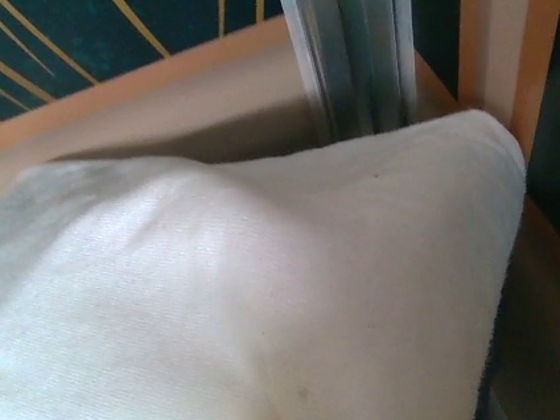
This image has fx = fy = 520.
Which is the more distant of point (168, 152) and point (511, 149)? Point (168, 152)
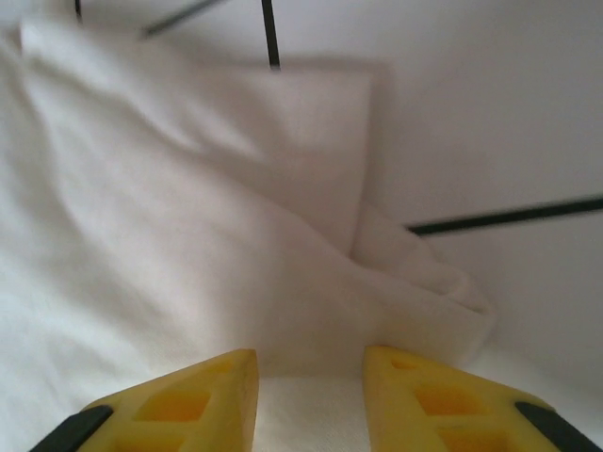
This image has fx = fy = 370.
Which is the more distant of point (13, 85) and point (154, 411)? Point (13, 85)
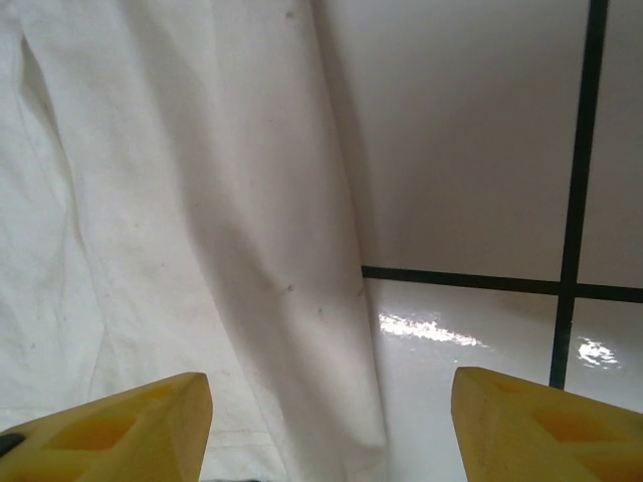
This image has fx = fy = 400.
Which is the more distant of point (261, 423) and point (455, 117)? Point (261, 423)
